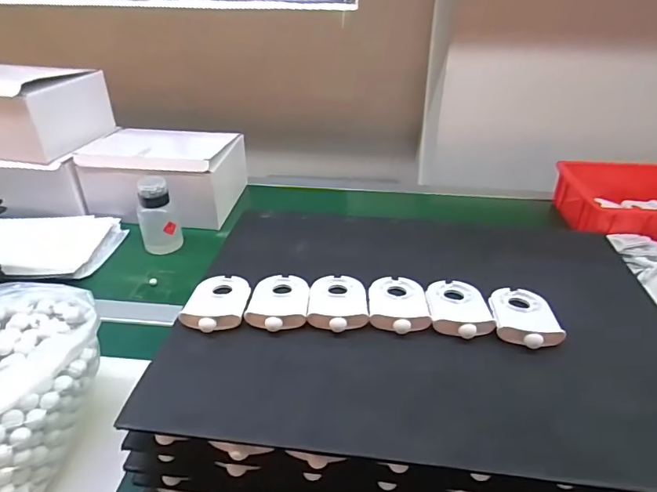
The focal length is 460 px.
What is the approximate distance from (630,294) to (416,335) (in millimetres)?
230

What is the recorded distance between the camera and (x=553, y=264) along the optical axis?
1.716 feet

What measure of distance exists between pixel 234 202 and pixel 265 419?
598 millimetres

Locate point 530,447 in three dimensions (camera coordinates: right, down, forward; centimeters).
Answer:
(14.8, 14.8, 33.6)

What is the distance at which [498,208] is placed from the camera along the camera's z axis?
82.9 cm

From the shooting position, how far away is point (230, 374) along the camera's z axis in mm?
396

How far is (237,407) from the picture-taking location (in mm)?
369

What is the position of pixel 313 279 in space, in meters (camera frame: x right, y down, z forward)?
(-0.017, 0.036, 0.501)

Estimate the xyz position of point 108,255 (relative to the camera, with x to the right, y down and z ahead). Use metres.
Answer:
(-0.357, 0.015, 0.744)

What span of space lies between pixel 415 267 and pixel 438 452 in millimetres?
228

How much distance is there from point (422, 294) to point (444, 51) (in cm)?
88.0

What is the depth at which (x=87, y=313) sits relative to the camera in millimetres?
448

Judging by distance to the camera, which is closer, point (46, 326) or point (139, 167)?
point (46, 326)

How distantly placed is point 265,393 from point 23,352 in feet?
0.757

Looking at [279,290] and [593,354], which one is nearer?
[593,354]

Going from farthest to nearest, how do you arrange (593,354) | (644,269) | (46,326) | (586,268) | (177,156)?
(177,156)
(644,269)
(586,268)
(46,326)
(593,354)

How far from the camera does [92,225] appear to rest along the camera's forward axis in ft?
2.577

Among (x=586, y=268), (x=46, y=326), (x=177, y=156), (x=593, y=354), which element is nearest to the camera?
(x=593, y=354)

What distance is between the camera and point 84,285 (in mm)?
679

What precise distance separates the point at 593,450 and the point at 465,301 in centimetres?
17.4

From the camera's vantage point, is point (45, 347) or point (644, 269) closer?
point (45, 347)

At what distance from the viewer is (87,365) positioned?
1.431ft

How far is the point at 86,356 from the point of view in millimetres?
433
